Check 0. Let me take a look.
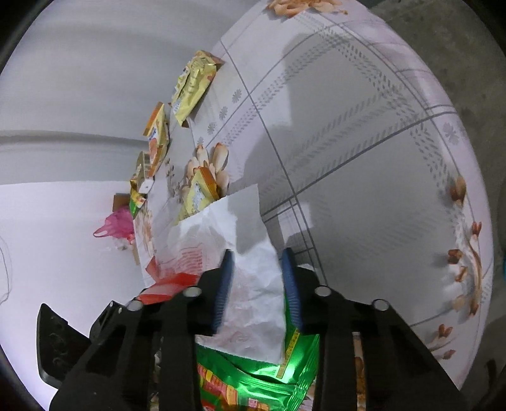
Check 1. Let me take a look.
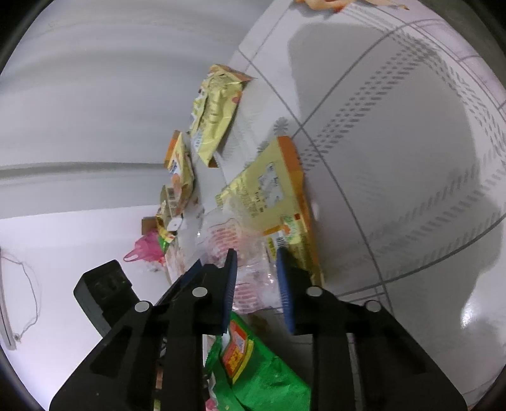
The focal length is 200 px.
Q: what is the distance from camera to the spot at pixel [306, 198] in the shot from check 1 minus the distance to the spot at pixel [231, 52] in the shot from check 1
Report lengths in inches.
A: About -18.8 in
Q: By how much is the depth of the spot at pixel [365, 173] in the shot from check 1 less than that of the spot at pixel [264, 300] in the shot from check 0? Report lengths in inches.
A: 1.3 in
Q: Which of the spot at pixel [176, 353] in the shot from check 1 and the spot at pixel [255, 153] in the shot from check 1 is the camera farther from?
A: The spot at pixel [255, 153] in the shot from check 1
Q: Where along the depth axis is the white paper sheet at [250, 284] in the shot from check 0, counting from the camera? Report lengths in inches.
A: About 5.0 in
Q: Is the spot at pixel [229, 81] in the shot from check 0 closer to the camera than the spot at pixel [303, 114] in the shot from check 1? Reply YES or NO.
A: NO
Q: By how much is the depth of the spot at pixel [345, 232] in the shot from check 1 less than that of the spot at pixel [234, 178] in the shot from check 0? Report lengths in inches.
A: 2.5 in
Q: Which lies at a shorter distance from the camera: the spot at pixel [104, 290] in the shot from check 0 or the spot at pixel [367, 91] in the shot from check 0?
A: The spot at pixel [367, 91] in the shot from check 0
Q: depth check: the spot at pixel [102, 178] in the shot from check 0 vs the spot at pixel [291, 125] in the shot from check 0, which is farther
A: The spot at pixel [102, 178] in the shot from check 0
